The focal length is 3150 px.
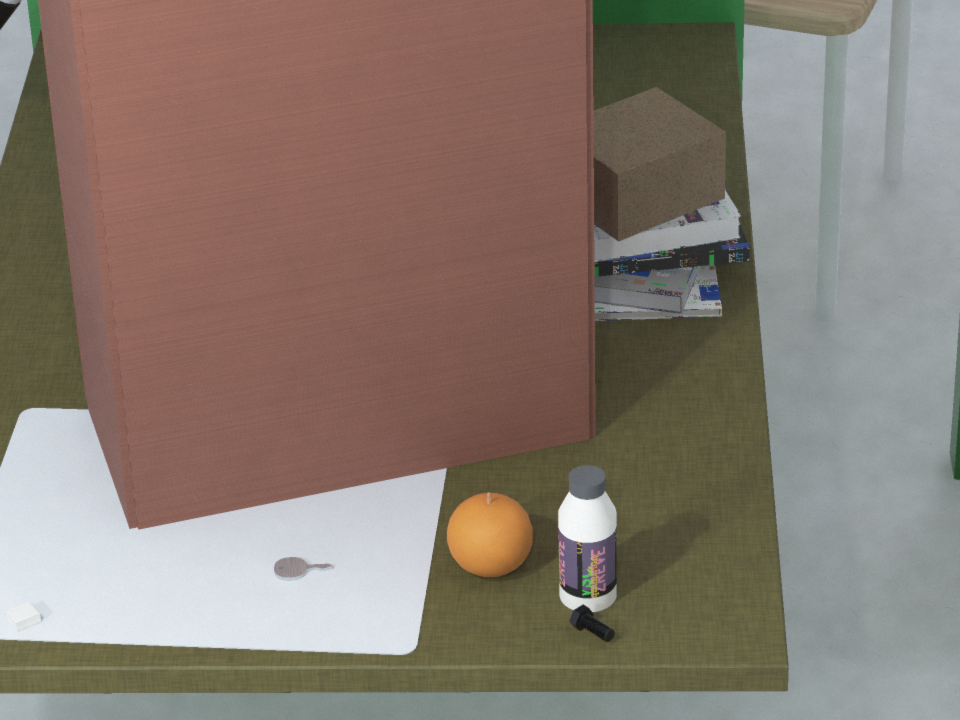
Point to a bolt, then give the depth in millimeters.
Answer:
[590, 623], 2597 millimeters

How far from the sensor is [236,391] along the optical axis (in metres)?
2.689

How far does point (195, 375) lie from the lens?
2.668 metres

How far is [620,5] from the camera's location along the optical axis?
346.2 centimetres

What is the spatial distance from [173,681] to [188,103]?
0.476 metres

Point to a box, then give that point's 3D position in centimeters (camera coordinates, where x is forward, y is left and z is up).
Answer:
[653,163], at (295.3, -16.3, 18.4)

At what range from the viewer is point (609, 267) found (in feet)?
9.833

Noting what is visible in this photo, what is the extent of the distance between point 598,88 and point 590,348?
2.106ft

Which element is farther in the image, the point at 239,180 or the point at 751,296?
the point at 751,296

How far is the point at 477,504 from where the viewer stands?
8.688ft

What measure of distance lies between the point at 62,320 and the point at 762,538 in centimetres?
73.7

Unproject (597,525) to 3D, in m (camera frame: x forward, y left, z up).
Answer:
(2.582, -0.096, -0.136)

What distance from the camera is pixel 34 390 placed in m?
2.920

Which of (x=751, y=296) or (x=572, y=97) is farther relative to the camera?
(x=751, y=296)

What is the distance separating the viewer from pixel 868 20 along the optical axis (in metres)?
4.898

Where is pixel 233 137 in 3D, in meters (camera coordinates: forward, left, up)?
(2.553, 0.200, 0.180)

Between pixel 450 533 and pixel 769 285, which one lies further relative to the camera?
pixel 769 285

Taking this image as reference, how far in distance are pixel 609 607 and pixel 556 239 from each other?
0.320 m

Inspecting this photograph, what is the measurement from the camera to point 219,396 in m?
2.687
